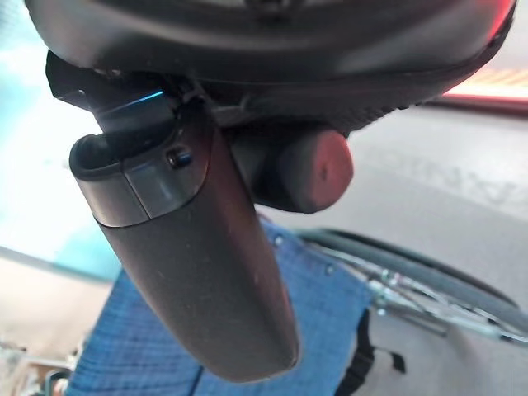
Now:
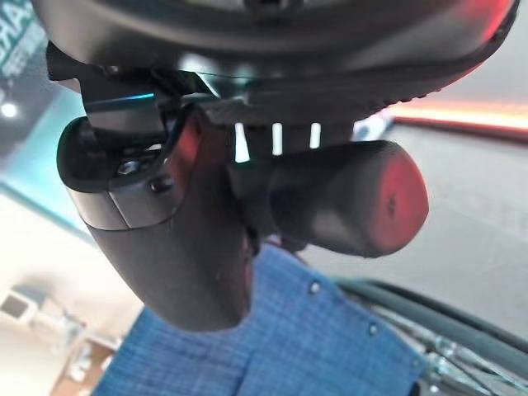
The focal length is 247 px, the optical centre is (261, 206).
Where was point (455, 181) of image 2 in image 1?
[378, 147]
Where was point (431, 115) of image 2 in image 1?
hidden
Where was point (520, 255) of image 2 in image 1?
[431, 200]
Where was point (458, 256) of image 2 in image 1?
[386, 209]
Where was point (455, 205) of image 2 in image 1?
[380, 167]
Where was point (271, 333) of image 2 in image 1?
hidden
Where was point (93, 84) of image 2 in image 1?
on the gripper
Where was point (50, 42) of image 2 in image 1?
on the gripper
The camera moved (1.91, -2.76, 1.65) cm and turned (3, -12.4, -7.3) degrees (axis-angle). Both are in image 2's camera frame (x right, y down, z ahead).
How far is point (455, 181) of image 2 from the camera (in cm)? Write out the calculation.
Match in image 1: (378, 147)
Lens distortion: small
Corrected for the turn = (378, 147) rotated by (-3, 12.4, 7.3) degrees = (457, 174)
Parallax in y = 174 - 181 = -7 px, too small to triangulate
Depth ~ 81.1 cm
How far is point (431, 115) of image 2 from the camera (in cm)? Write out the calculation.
Match in image 1: hidden, so can't triangulate
Depth ~ 103.6 cm
